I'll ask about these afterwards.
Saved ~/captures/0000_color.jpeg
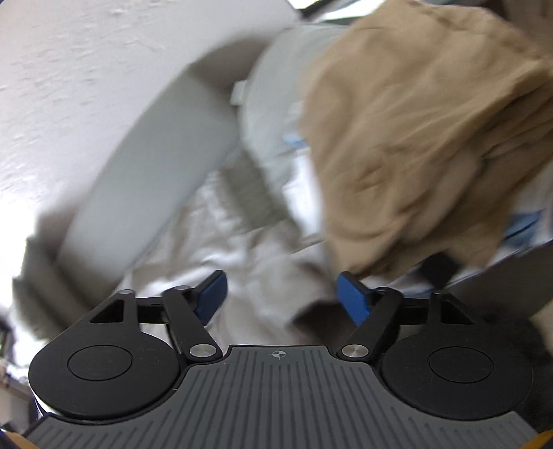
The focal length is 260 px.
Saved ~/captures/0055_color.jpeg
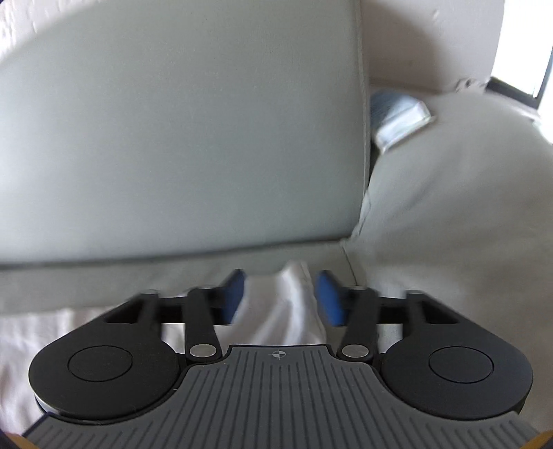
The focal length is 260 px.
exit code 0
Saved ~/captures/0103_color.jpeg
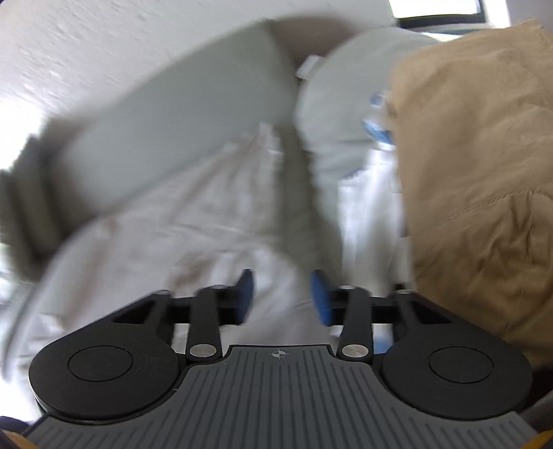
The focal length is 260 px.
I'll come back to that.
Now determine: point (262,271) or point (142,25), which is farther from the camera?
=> Farther: point (142,25)
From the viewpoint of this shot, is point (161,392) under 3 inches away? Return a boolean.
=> true
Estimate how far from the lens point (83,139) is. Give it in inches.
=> About 23.9 inches.
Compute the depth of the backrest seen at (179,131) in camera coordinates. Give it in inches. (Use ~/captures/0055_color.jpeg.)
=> Approximately 8.2 inches.
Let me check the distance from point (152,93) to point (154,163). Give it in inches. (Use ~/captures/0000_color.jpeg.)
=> Somewhere around 8.7 inches.
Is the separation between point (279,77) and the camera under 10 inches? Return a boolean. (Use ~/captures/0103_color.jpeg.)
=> false
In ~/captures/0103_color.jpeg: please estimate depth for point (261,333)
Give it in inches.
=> I'd say 8.8 inches.
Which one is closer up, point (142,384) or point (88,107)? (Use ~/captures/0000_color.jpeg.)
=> Point (142,384) is nearer the lens.
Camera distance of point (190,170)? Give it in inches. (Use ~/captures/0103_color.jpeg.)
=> Close to 23.3 inches.
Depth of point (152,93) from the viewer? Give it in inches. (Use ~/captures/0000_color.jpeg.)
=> Maybe 24.5 inches.
